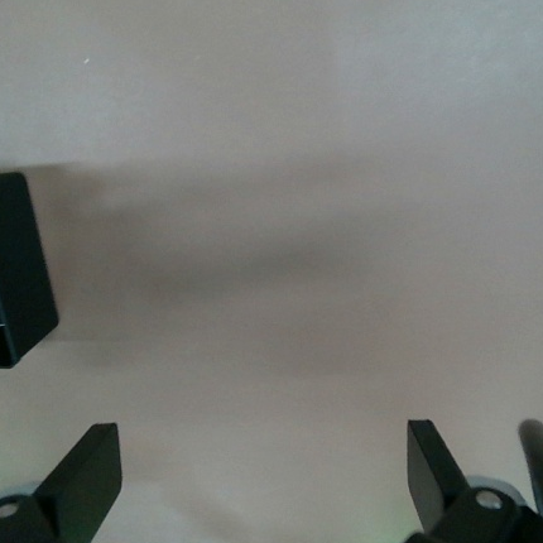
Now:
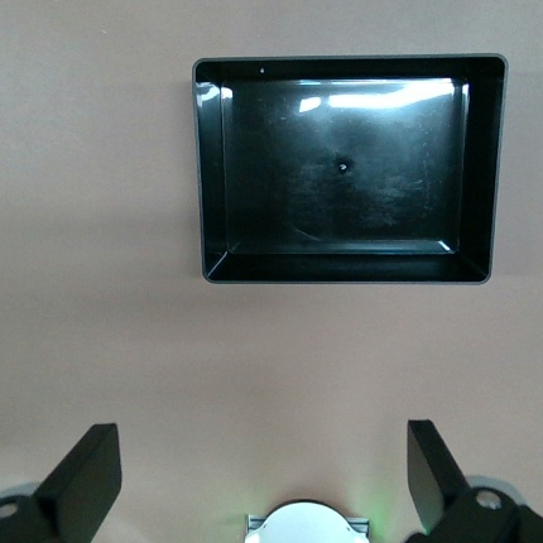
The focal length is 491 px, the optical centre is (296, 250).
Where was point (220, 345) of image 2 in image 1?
[346, 379]
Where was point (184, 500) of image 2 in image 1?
[321, 534]
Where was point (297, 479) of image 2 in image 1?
hidden
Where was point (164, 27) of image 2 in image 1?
[257, 47]
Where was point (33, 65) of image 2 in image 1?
[126, 108]
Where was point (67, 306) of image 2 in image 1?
[186, 348]
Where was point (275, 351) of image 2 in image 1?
[408, 383]
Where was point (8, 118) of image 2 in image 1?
[108, 165]
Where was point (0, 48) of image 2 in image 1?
[93, 96]
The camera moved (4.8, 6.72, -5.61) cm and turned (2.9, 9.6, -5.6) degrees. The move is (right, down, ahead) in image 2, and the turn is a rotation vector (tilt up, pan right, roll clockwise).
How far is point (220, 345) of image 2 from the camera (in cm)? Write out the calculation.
Match in image 1: (346, 379)
Lens distortion: small
With the camera's turn undone = (346, 379) rotated by (-2.9, -9.6, 5.6) degrees = (250, 406)
Disparity in y = 406 − 345 = 61 px
Pixels from centre = 406 − 250 = 156 px
Depth = (focal length × move down − pixels from centre × move ahead) / disparity = (491 × 6.72 − 156 × (-5.61)) / 61 = (3299.52 − (-875.16)) / 61 = 4174.68 / 61 = 68.4 cm
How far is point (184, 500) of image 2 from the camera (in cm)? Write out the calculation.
Match in image 1: (321, 534)
Lens distortion: small
With the camera's turn undone = (321, 534) rotated by (-2.9, -9.6, 5.6) degrees = (208, 568)
Disparity in y = 568 − 500 = 68 px
Pixels from centre = 568 − 250 = 318 px
Depth = (focal length × move down − pixels from centre × move ahead) / disparity = (491 × 6.72 − 318 × (-5.61)) / 68 = (3299.52 − (-1783.98)) / 68 = 5083.5 / 68 = 74.8 cm
